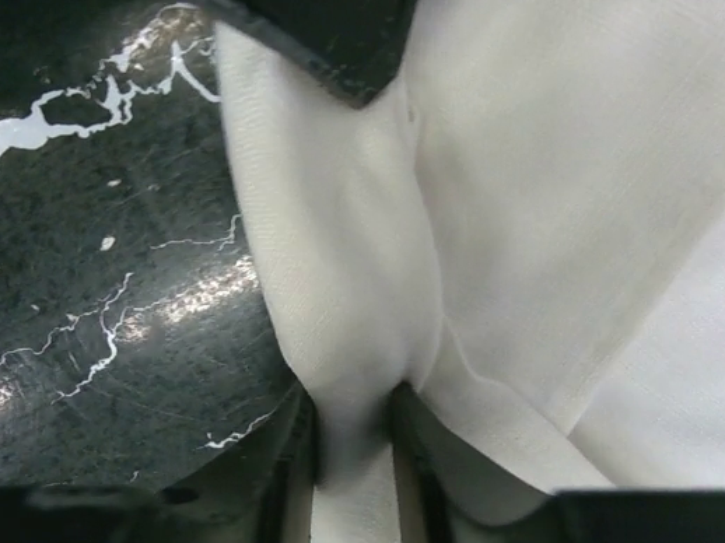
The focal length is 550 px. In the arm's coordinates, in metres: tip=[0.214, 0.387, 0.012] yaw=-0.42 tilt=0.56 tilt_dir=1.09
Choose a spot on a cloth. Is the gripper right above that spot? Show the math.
Cloth: at (549, 235)
Going straight down, the gripper lands at: (354, 393)
Error right in the picture ~ 0.048 m
Error up in the picture ~ 0.042 m
Picture right, in the arm's axes = (cos(yaw), sin(yaw)) = (cos(-0.42), sin(-0.42)) = (0.913, -0.408)
Picture up, in the arm's axes = (-sin(yaw), cos(yaw)) = (0.408, 0.913)
Move = error right * picture right + error up * picture up = 0.048 * (0.913, -0.408) + 0.042 * (0.408, 0.913) = (0.061, 0.019) m
Target = tip + move = (0.214, 0.387) + (0.061, 0.019) = (0.275, 0.406) m
Distance to move = sqrt(0.061**2 + 0.019**2) = 0.064 m
Lined up (within 0.02 m)? 0.064 >= 0.02, so no
